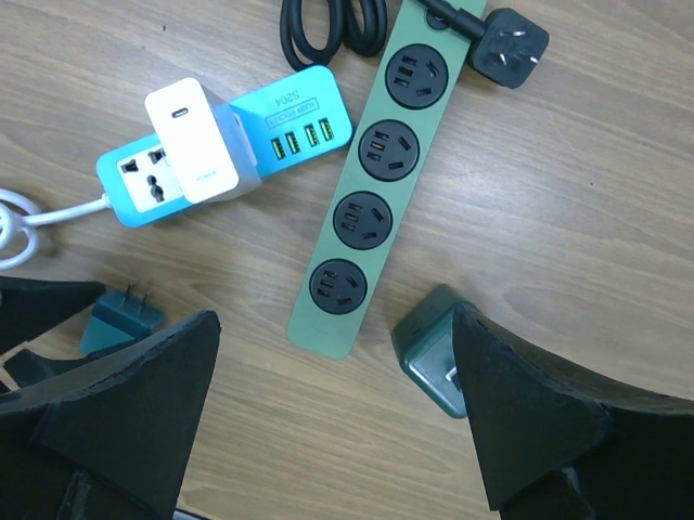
In this photo, the way the cyan power strip @ <295, 119> must go, left or right, to reach the green power strip @ <423, 62> is right.
In this photo, the way the green power strip @ <423, 62> must go, left or right, to reach the white plug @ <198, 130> is left.
